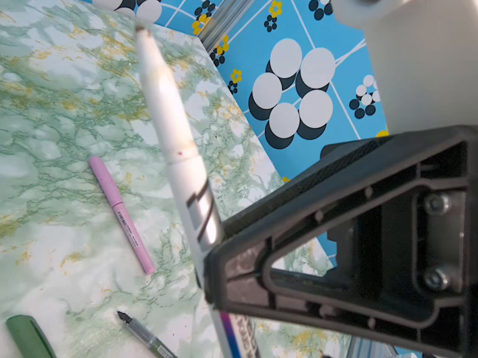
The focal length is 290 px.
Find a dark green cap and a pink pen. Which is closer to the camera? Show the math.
Dark green cap: pixel (28, 337), depth: about 21.5 cm
Pink pen: pixel (101, 171), depth: about 32.2 cm
Depths: 21.5 < 32.2
Closer: dark green cap
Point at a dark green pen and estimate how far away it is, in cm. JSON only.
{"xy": [150, 340], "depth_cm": 28.2}
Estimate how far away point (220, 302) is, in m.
0.072
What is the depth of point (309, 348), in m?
0.471
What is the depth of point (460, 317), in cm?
8.7
